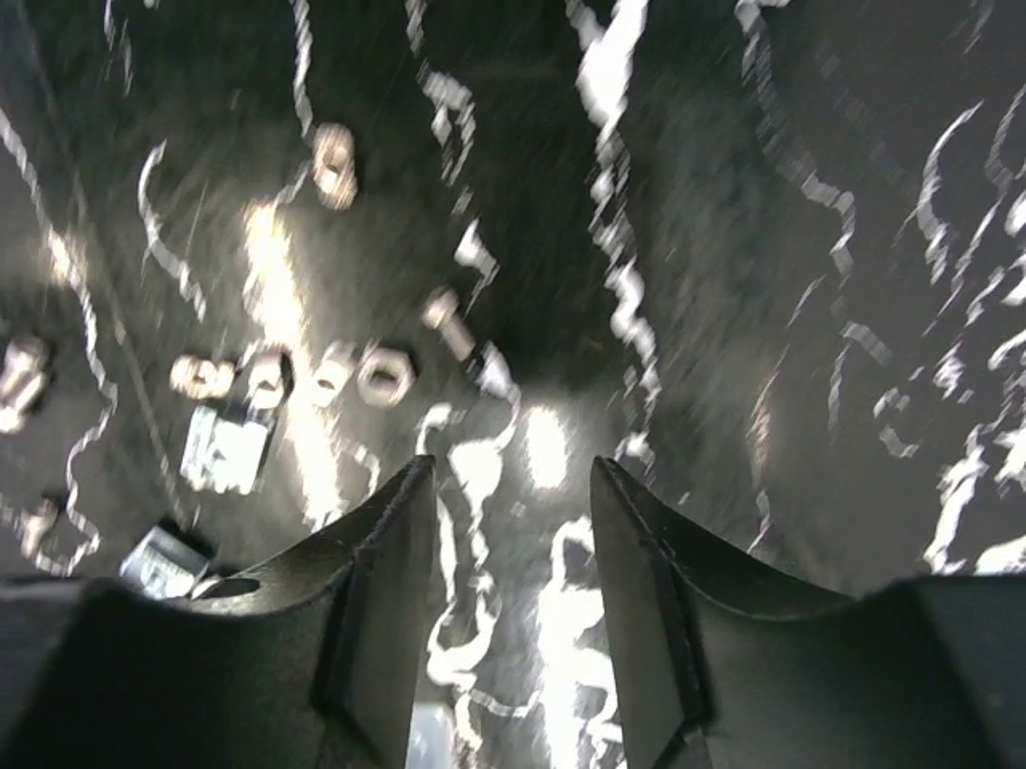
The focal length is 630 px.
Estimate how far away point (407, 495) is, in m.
0.12
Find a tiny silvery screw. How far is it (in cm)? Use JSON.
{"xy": [440, 313], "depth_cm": 16.0}
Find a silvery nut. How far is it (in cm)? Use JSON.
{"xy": [332, 140], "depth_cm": 14.3}
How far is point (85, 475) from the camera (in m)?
0.18
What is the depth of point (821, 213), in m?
0.15
